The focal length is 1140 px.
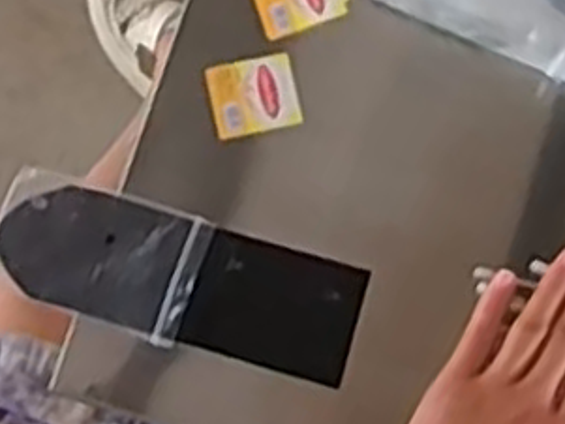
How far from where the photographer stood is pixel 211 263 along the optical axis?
57.5cm

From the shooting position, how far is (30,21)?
45.62 inches

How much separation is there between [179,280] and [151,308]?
0.019 metres

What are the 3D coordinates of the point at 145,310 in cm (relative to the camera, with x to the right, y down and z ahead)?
(-6.7, 4.8, 56.6)

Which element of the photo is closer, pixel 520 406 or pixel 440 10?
pixel 520 406

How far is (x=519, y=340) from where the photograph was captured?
0.544 m

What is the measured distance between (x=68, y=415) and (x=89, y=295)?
2.68 inches

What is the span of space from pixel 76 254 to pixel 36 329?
9.2 cm

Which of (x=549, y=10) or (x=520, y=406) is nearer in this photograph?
(x=520, y=406)

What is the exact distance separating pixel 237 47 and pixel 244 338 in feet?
0.509

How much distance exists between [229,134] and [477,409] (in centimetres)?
19.0

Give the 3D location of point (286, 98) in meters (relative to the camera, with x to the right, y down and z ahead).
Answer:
(0.002, -0.059, 0.599)

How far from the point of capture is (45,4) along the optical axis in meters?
1.162

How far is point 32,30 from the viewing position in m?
1.156

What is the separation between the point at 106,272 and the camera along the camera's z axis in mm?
569

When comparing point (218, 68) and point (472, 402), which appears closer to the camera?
point (472, 402)

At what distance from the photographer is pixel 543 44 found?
23.08 inches

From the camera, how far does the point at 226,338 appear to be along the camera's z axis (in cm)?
57.2

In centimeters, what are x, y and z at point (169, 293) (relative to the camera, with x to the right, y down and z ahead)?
(-5.5, 4.0, 56.7)

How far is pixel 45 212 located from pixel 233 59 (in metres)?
0.127

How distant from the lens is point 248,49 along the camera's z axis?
1.998ft
